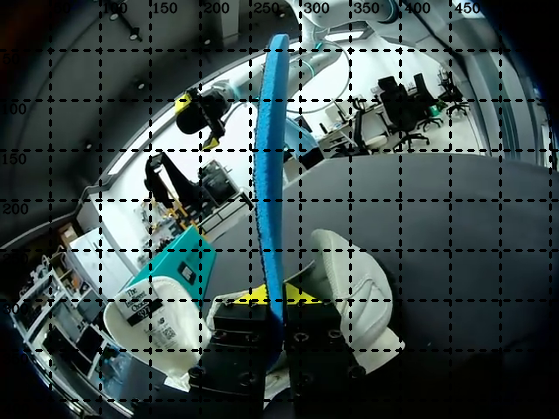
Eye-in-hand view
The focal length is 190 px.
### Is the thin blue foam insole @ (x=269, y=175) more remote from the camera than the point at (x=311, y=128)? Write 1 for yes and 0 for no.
0

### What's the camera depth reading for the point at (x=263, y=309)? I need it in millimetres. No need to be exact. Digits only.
81

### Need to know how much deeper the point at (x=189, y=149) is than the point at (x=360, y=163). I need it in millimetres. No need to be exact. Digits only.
2199

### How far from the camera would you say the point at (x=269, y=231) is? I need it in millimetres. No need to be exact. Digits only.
78

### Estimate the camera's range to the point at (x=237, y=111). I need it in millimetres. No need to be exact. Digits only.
2754

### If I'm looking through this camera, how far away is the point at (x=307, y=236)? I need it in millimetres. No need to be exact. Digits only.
379

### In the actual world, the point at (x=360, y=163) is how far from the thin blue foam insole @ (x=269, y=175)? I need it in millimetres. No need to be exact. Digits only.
579

